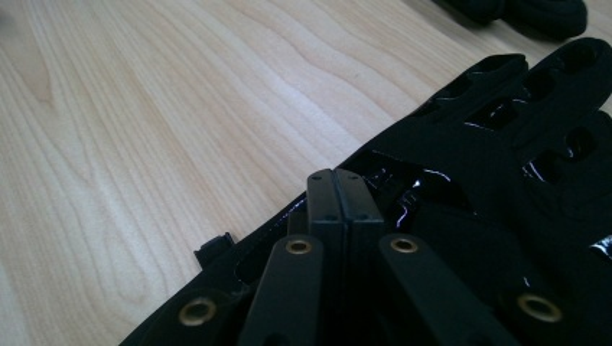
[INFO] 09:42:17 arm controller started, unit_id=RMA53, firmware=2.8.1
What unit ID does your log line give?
The unit ID in the log line is RMA53.
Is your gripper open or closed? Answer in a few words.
It looks closed.
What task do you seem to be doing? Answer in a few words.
Handling a black glove
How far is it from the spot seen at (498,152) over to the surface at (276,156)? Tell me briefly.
I'd say 0.081 m.
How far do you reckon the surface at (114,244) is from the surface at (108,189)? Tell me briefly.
I'd say 0.023 m.
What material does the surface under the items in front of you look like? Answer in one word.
Wood
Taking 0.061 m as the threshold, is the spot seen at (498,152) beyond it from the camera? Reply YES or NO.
YES.
